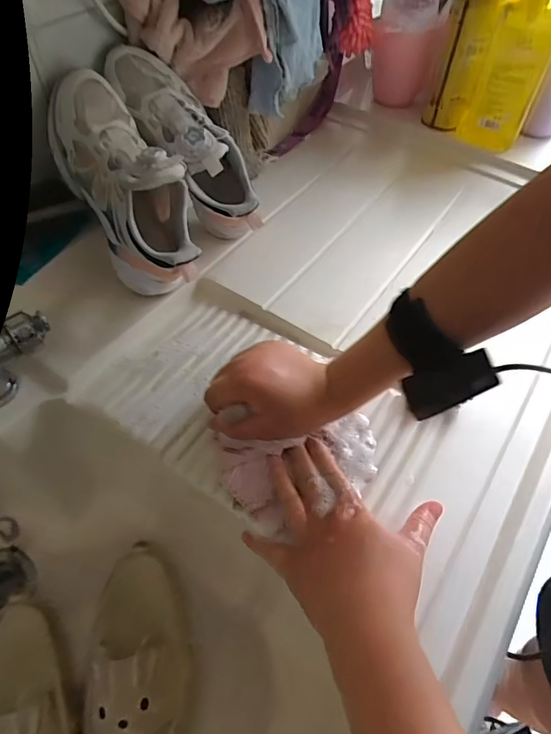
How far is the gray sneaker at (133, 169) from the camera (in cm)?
47.9
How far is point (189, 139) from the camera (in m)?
0.508
